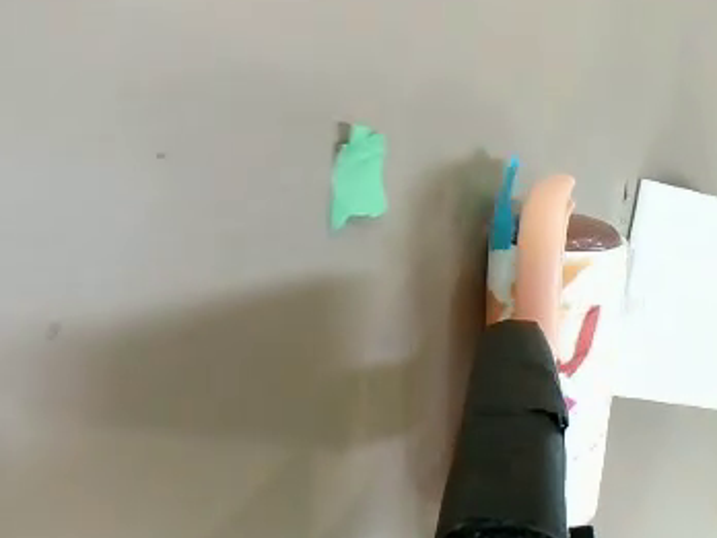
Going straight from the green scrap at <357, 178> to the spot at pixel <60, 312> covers 8.5 centimetres.
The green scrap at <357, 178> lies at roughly 19.3 centimetres from the camera.
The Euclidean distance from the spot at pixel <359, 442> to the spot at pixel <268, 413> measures 3.9 centimetres.
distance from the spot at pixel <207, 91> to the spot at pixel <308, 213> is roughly 4.2 centimetres
